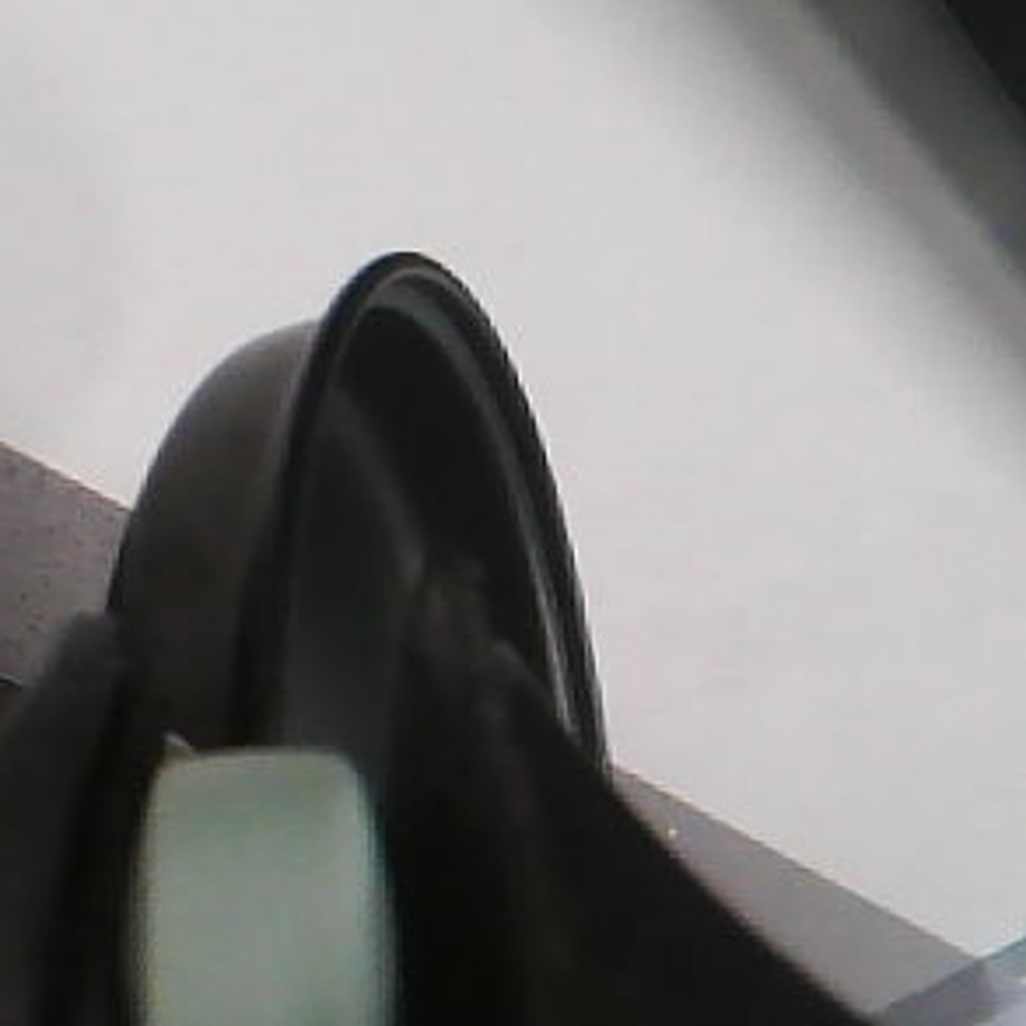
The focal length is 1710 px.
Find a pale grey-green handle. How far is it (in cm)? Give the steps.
Pixel: (250, 982)
Endpoints: (134, 1013), (393, 1013)
Size in pixels = 393 - 134 = 259 px
Actual size: about 1.3 cm
Depth = focal length * actual size / size in pixels = 1710 * 1.3 / 259 = 8.6 cm
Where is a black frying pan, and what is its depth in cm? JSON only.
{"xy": [407, 509], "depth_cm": 25.2}
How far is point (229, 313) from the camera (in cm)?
55.1
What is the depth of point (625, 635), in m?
0.750
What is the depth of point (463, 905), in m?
0.091
